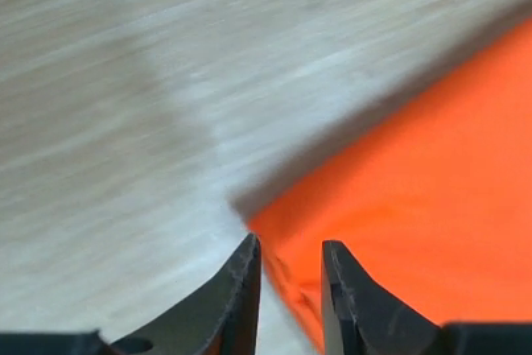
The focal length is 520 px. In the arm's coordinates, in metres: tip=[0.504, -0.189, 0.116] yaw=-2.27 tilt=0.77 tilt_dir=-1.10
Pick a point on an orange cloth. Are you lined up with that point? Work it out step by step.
Orange cloth: at (504, 199)
Going straight down, the gripper lands at: (220, 183)
Gap right in the picture ≈ 0.140 m
Gap up in the picture ≈ -0.013 m
Picture right, in the arm's axes = (cos(yaw), sin(yaw)) = (cos(-2.27), sin(-2.27)) = (-0.644, -0.765)
Picture up, in the arm's axes = (-sin(yaw), cos(yaw)) = (0.765, -0.644)
Move = gap right × picture right + gap up × picture up = 0.140 × (-0.644, -0.765) + (-0.013) × (0.765, -0.644) = (-0.100, -0.099) m
Goal = tip + move = (0.504, -0.189) + (-0.100, -0.099) = (0.404, -0.288) m
Length of the move = √((-0.100)² + (-0.099)²) = 0.141 m
Lined up (within 0.02 m)? 0.141 ≥ 0.02, so no
